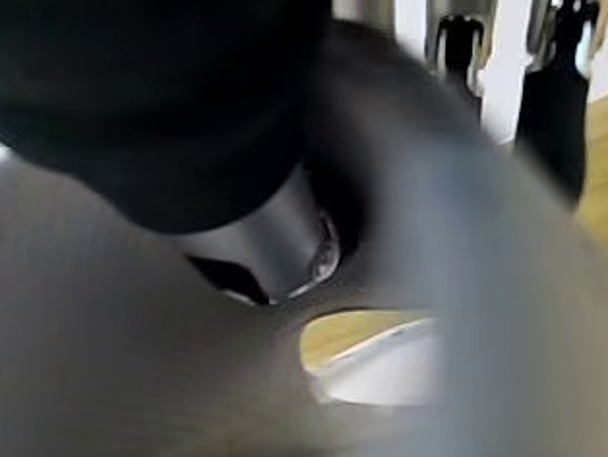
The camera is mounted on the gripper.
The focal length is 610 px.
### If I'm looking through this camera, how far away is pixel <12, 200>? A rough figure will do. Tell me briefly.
Depth: 9 centimetres.

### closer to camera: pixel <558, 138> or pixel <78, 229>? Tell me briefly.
Closer: pixel <78, 229>

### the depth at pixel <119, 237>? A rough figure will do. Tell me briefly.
Looks like 9 centimetres.

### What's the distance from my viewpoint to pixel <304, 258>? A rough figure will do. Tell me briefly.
It's 10 centimetres away.

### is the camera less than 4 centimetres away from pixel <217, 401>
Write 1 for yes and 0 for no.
0

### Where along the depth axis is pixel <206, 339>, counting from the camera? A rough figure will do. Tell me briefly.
About 8 centimetres from the camera.

